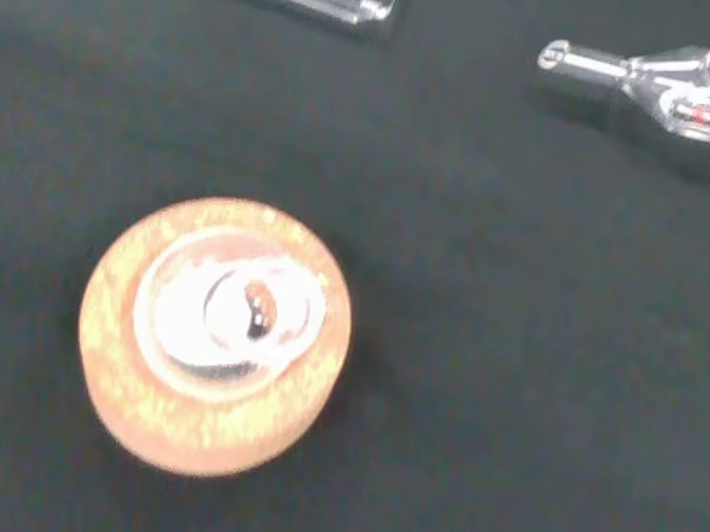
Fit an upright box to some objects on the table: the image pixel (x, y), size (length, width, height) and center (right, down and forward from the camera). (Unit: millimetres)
round wooden stand: [172, 420]; [81, 76, 39]; [-40, 22, 341] mm

